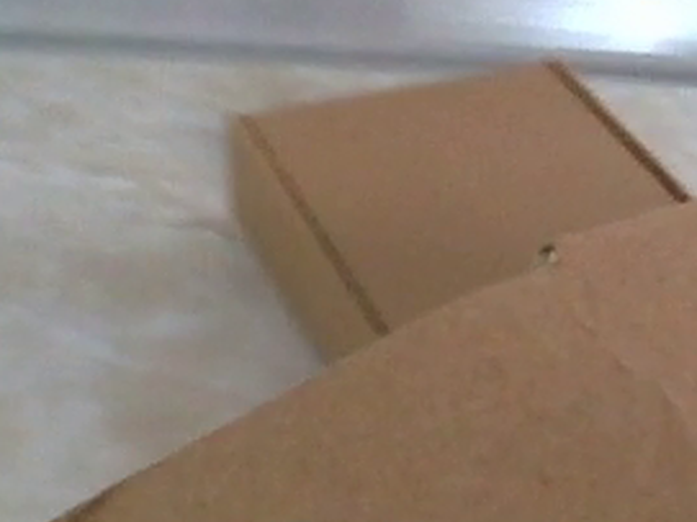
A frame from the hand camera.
the point at (690, 155) z-depth (inches) = 20.5
the point at (610, 168) camera depth (inches) = 15.8
proximity winner the point at (330, 183) vs the point at (124, 127) = point at (330, 183)
direct distance the point at (420, 119)–the point at (399, 42) (inches) = 6.5
the point at (73, 248)/the point at (399, 42) closer to camera = point at (73, 248)
the point at (420, 119) depth (from camera) (inches) = 16.0
